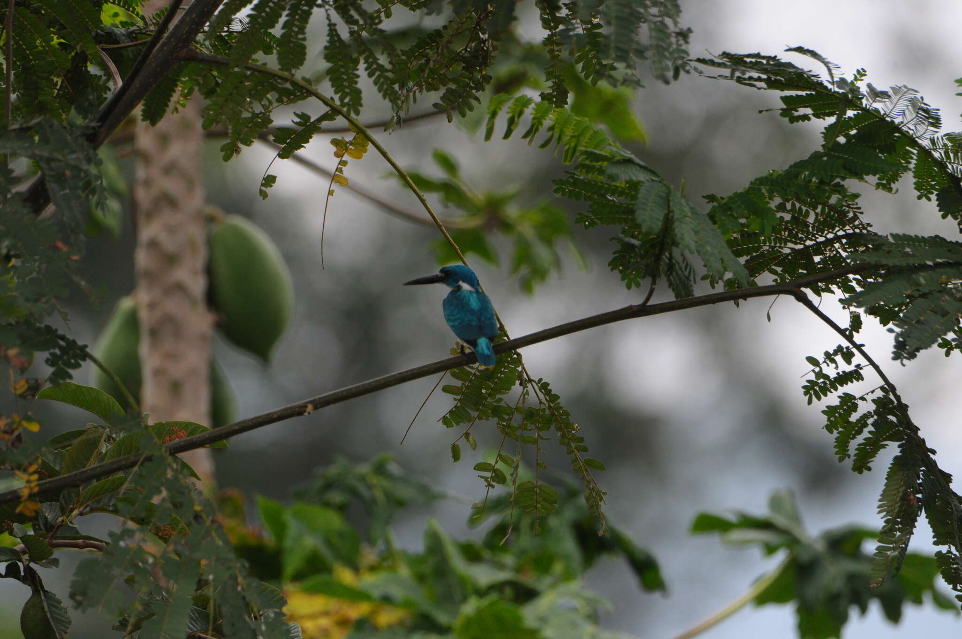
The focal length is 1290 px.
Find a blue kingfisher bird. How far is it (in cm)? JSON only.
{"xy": [467, 309], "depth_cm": 147.1}
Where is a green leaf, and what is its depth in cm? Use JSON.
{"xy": [84, 400], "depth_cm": 135.5}
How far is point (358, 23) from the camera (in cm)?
128.7
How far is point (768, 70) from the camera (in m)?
1.337
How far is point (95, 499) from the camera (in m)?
1.323
